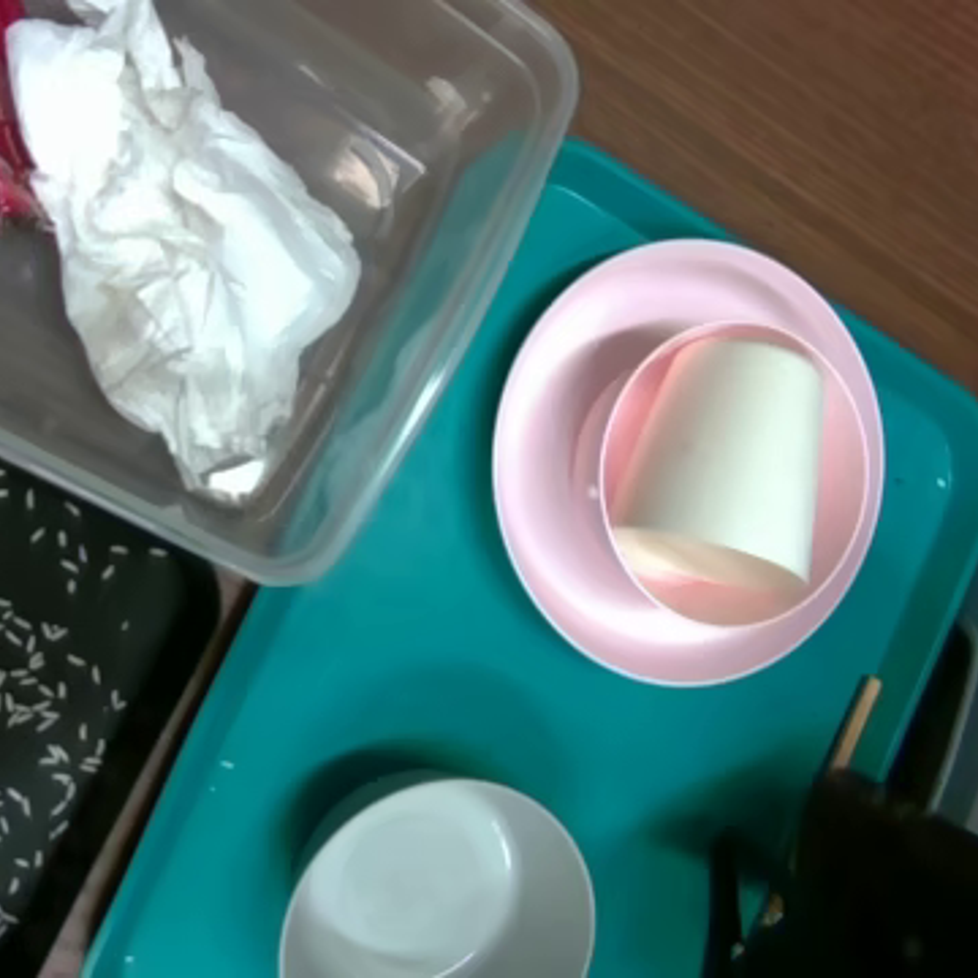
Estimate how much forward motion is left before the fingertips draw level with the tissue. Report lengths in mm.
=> 230 millimeters
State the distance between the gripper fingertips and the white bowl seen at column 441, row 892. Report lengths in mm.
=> 304 millimeters
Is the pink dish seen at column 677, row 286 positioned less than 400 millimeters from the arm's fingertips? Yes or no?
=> Yes
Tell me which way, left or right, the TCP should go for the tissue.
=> Left
